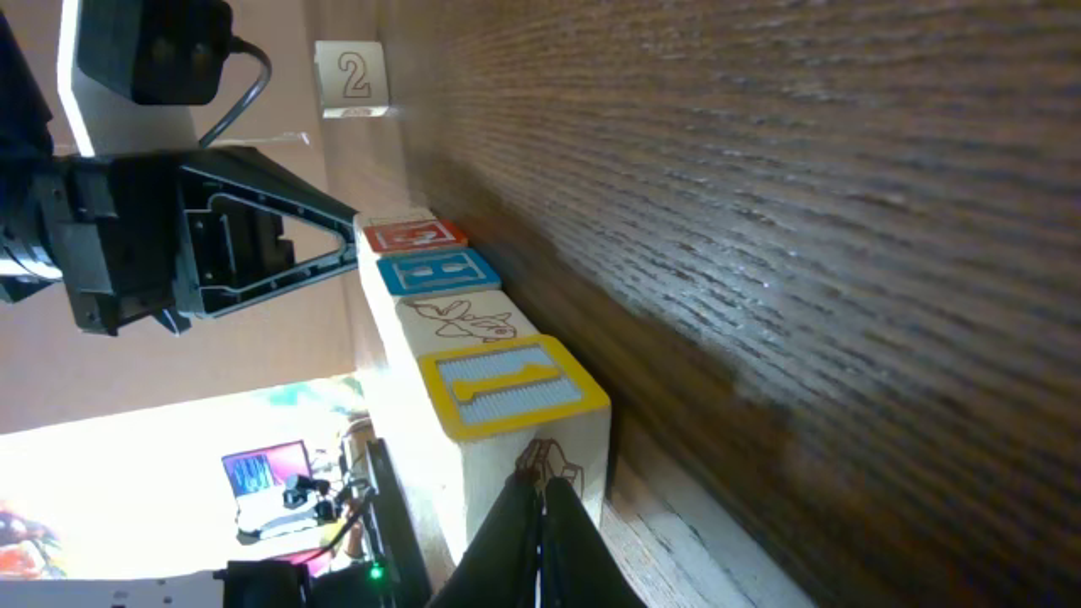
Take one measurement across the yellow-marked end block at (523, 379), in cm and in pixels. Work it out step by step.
Real size ≈ 3.0 cm
Edge pixels: (433, 401), (581, 366)
Size in the image = √((581 - 433)² + (401 - 366)²) = 152 px
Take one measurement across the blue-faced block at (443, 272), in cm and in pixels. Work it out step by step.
Real size ≈ 3.0 cm
Edge pixels: (384, 279), (490, 267)
Size in the image = √((490 - 384)² + (279 - 267)²) = 107 px
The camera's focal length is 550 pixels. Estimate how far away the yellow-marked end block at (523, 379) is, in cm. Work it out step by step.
Depth = focal length · real size / size in the image = 550 · 3.0 / 152 = 10.9 cm
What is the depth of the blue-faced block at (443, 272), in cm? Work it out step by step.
Depth = focal length · real size / size in the image = 550 · 3.0 / 107 = 15.4 cm
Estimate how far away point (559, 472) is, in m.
0.10
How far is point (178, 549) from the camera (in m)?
2.35
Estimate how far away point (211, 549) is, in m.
2.39
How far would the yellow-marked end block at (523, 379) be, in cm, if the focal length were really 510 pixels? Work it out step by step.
Depth = focal length · real size / size in the image = 510 · 3.0 / 152 = 10.1 cm
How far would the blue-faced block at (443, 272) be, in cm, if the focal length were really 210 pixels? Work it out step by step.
Depth = focal length · real size / size in the image = 210 · 3.0 / 107 = 5.9 cm
